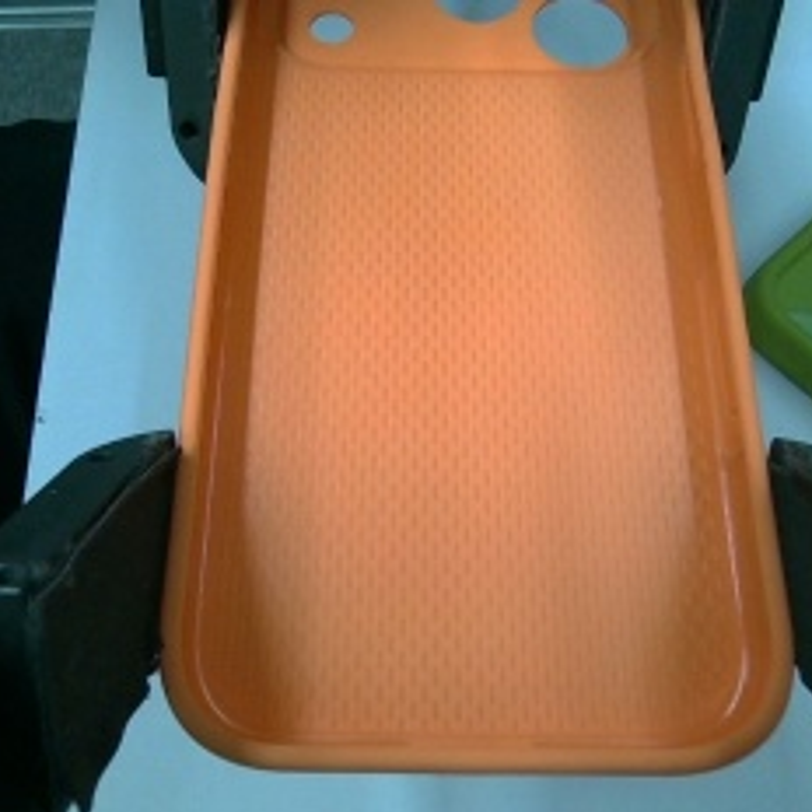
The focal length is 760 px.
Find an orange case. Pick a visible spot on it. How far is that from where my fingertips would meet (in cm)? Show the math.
Where the fingertips would meet: at (452, 464), depth ~ 11.2 cm
Orange case: at (477, 586), depth ~ 8.8 cm
Forward = object depth - fingertip depth = 8.8 - 11.2 = -2.4 cm
Right of the fingertips ~ 0.1 cm
Down from the fingertips ~ 1.3 cm
Straight-line distance = sqrt(forward**2 + right**2 + down**2) = sqrt((-2.4)**2 + 0.1**2 + 1.3**2) = 2.7 cm
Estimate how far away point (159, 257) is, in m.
0.22
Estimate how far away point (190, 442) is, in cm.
8.7
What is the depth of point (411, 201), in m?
0.11
